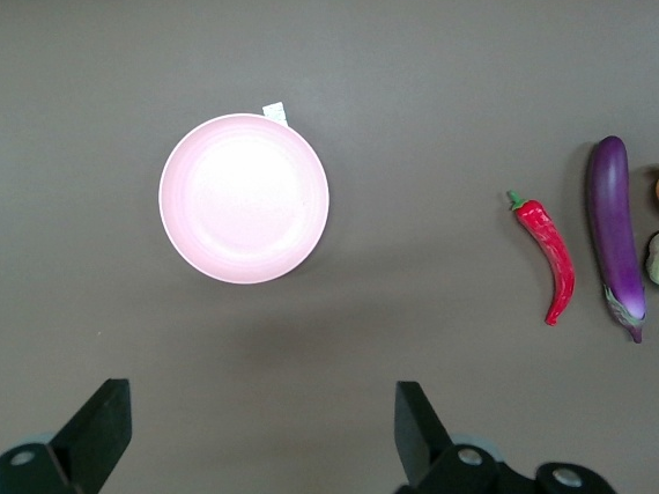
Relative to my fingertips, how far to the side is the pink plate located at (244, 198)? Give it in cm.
left 4.8
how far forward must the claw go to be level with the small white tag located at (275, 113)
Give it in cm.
38.5
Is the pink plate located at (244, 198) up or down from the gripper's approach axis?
up
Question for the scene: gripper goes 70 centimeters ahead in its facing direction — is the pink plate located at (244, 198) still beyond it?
No
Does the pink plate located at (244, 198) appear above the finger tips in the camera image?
Yes
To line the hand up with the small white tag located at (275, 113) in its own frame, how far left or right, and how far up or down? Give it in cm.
left 1.1 / up 15.7
